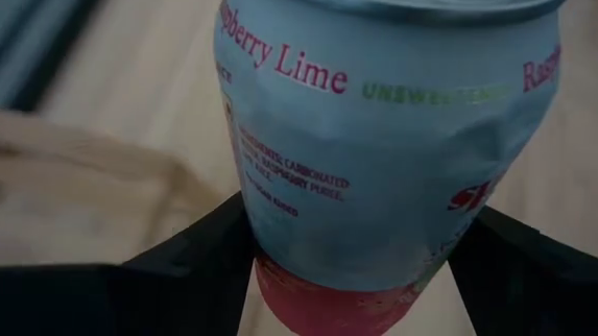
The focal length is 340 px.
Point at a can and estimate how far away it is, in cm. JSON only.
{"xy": [388, 55], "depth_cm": 4.8}
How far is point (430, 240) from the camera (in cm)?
6.9
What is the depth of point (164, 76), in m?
0.404
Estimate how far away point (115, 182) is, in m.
0.354
